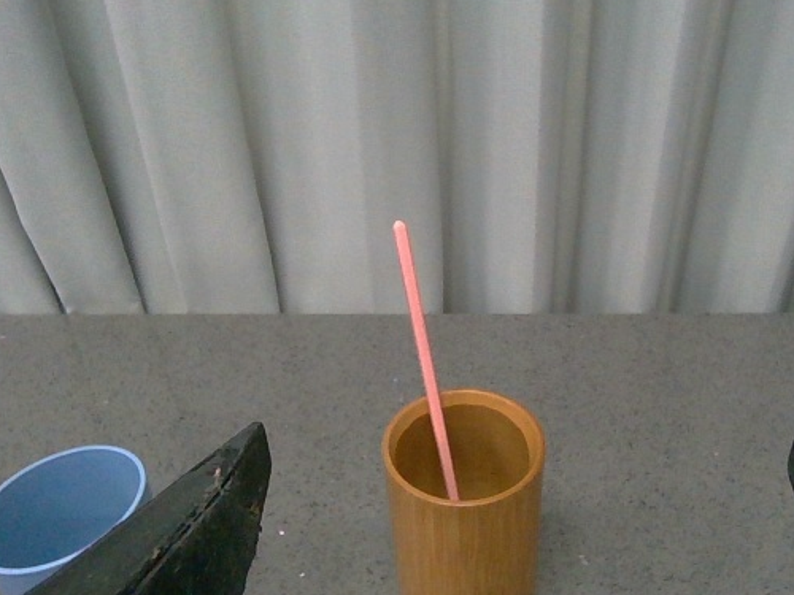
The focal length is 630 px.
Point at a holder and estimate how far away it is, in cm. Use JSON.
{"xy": [466, 532], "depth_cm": 28.7}
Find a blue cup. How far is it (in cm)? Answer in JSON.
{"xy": [48, 516], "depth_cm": 34.4}
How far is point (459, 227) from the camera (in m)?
0.648
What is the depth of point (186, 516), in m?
0.076
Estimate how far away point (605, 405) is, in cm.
52.9
